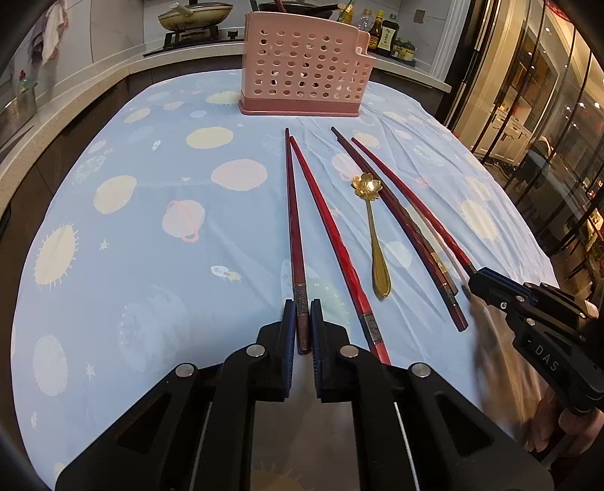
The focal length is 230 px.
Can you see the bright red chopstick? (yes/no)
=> yes
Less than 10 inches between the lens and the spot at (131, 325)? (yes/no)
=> yes
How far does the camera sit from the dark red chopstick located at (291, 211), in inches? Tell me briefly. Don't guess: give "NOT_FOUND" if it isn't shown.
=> Roughly 6.7 inches.
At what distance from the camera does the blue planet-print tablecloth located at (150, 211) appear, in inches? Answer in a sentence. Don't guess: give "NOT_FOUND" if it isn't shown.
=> I'd say 6.0 inches.
